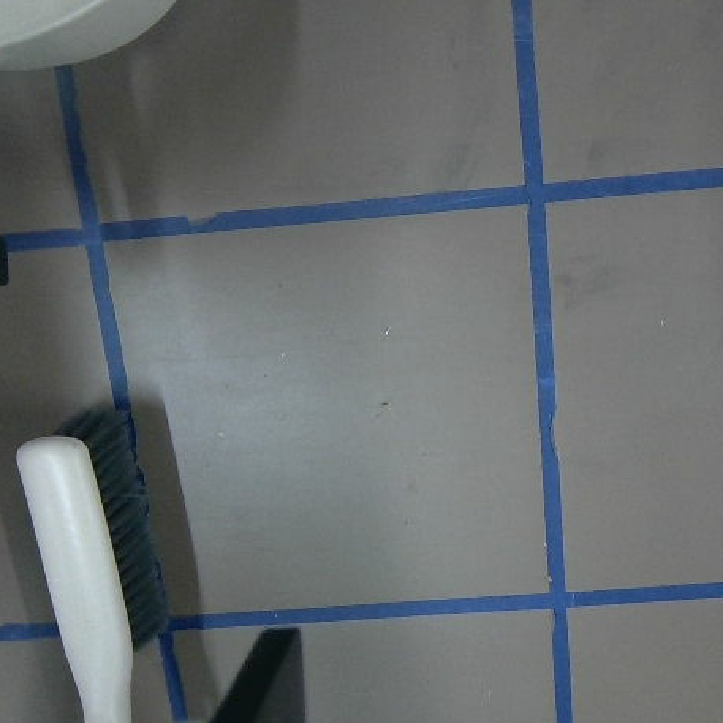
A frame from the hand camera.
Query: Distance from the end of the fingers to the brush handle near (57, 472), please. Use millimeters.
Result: I'd put it at 308 millimeters.
